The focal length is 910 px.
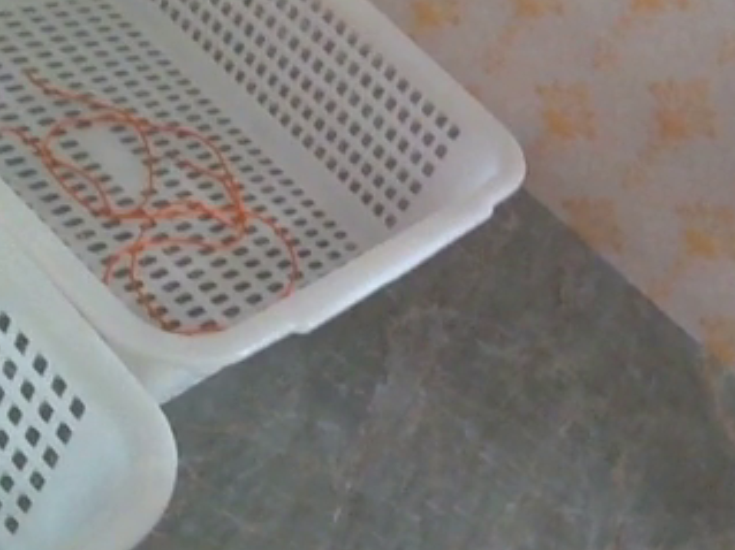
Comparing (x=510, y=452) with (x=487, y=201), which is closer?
(x=487, y=201)

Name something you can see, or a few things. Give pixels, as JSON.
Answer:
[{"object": "orange-red cable", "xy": [162, 210]}]

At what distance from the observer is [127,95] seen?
558 mm

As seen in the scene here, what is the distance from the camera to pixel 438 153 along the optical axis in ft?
1.712

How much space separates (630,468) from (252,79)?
33.1cm

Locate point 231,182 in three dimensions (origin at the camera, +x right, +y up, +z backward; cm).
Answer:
(-7.7, 5.3, -54.2)

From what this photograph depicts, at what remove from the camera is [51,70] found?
1.799 feet

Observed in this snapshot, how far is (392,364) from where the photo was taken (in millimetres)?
507

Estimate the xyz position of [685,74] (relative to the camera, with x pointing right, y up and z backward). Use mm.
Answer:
(225, 142, -618)

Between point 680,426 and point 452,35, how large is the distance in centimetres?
35.8

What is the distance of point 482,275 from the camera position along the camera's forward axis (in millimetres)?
582

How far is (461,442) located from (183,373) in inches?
7.86

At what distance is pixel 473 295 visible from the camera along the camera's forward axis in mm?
566

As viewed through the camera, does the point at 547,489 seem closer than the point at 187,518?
No

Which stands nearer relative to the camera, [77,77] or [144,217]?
[144,217]

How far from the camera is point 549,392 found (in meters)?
0.536

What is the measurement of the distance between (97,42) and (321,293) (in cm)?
29.2

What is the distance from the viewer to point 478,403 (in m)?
0.511
